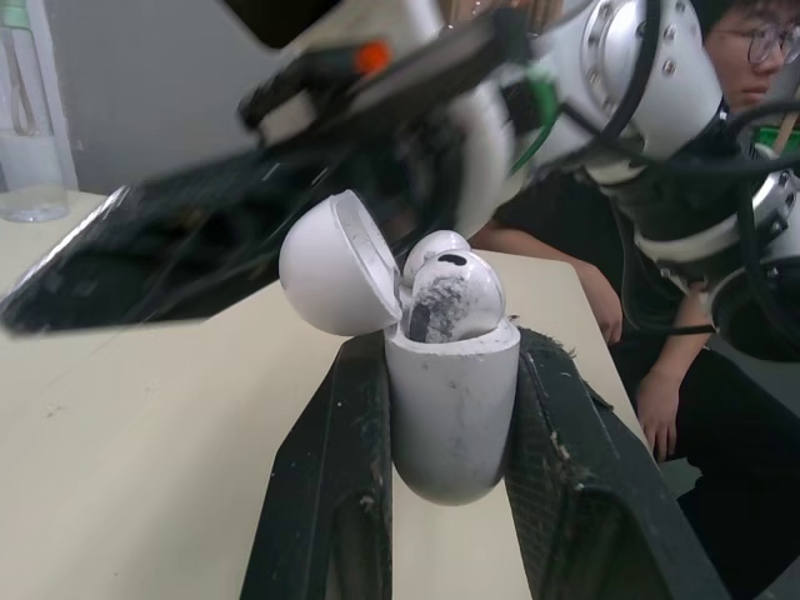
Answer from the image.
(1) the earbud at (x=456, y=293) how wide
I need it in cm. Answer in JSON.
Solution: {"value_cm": 1.4}
